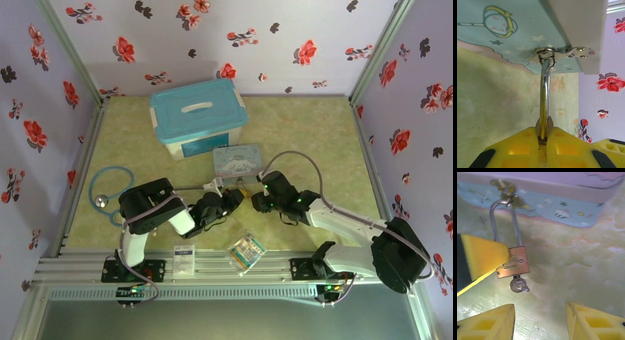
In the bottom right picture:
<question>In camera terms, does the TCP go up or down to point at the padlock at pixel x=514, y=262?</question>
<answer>Up.</answer>
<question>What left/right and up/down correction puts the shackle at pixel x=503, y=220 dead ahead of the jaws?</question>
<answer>4.7 centimetres left, then 4.0 centimetres up.</answer>
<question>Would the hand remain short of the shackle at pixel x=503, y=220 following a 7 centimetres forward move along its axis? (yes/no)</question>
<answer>Yes.</answer>
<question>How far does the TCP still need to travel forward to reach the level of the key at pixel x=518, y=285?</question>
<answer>Approx. 3.5 centimetres.</answer>
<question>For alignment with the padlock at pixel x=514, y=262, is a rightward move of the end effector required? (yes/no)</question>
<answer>No.</answer>
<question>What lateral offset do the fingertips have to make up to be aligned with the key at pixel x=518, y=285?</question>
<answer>2.0 centimetres left.</answer>
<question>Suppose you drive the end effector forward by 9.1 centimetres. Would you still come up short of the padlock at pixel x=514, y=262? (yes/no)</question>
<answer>No.</answer>
